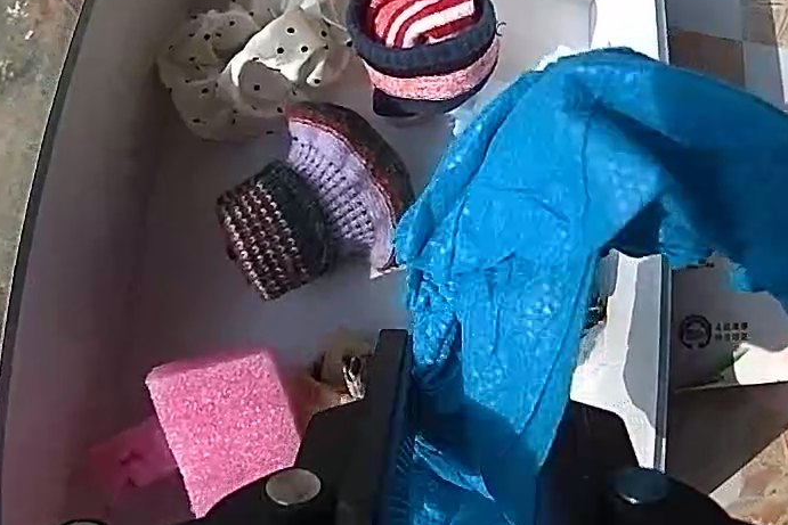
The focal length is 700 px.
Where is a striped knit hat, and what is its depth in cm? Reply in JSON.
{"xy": [423, 37], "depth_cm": 26.1}
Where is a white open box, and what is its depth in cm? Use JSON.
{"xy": [114, 37], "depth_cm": 24.0}
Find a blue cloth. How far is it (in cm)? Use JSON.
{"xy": [593, 185], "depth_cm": 8.0}
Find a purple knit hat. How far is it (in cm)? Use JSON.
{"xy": [318, 208], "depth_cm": 25.2}
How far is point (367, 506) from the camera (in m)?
0.074
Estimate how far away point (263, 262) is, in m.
0.241
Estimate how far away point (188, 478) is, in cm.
20.2
